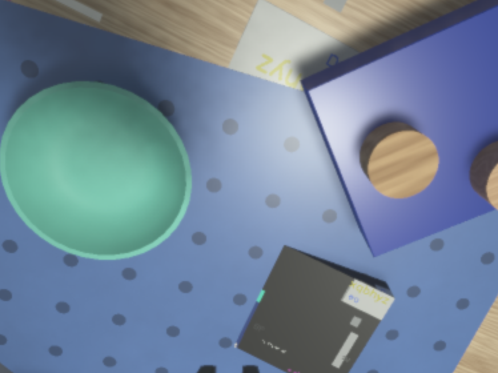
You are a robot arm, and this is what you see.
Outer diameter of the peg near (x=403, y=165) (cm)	3.4
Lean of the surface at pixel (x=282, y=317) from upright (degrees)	76
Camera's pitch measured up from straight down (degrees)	21
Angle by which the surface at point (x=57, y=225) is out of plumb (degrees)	36
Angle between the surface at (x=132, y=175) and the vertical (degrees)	90
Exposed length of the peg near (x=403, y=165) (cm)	1.8
